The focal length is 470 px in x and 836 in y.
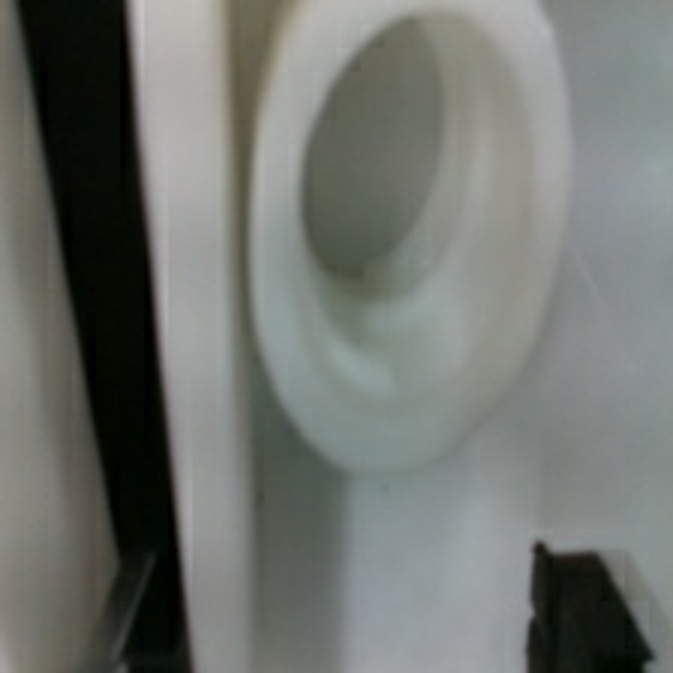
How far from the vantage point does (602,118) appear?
0.080m

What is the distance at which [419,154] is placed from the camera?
7.7 cm

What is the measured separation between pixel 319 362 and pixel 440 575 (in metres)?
0.055

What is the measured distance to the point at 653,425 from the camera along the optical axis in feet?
0.327

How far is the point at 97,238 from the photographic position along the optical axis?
73 mm

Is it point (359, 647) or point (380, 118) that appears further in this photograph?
point (359, 647)

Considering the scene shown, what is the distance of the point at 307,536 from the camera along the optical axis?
0.308ft

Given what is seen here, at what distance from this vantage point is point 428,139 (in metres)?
0.077

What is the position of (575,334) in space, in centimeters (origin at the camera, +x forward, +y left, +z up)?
(9.1, -4.5, 0.0)

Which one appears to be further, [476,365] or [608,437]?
[608,437]

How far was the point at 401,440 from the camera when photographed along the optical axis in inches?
2.54

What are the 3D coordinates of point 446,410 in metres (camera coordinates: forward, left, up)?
(0.065, -0.014, -0.006)

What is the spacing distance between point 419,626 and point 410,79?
0.219ft

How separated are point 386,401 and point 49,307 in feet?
0.166

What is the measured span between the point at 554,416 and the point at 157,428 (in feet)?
0.248

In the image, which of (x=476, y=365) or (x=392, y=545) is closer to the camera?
(x=476, y=365)

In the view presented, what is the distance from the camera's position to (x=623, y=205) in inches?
3.34

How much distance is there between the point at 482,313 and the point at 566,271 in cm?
3.1

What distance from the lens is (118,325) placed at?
77 mm

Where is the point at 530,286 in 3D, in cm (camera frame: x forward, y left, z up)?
(6.1, -2.4, 0.3)
